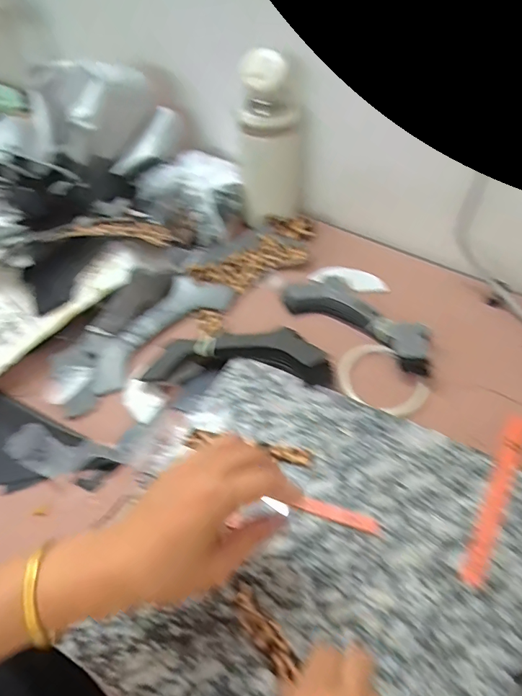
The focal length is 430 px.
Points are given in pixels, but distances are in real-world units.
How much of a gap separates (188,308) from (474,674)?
43.8 centimetres

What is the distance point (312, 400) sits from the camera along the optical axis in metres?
0.442

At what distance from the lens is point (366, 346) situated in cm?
49.2

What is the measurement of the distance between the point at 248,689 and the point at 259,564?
0.078 meters

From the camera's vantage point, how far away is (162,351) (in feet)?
1.627

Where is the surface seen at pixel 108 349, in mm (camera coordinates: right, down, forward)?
(-176, 2, 499)

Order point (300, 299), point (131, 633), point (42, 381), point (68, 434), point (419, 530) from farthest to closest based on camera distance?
point (300, 299)
point (42, 381)
point (68, 434)
point (419, 530)
point (131, 633)

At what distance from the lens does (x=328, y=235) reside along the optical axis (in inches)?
25.21

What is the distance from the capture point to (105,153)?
64.2 centimetres

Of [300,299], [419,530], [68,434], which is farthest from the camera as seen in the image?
[300,299]

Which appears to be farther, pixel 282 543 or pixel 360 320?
pixel 360 320

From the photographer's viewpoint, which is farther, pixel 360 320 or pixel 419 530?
pixel 360 320

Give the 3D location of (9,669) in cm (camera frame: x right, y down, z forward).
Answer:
(-23.5, 30.1, 40.4)

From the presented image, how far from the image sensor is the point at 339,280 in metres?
0.576

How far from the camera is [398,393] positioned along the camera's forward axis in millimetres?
456

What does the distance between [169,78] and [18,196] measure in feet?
0.975

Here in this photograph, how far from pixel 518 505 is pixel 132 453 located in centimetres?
34.7

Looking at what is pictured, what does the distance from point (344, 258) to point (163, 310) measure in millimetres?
264

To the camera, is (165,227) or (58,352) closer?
(58,352)

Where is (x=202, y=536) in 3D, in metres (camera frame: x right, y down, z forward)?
(-0.034, 0.109, 0.250)

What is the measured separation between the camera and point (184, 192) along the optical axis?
60.7 centimetres

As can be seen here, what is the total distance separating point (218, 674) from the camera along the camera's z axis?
0.296m

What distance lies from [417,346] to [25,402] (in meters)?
0.424
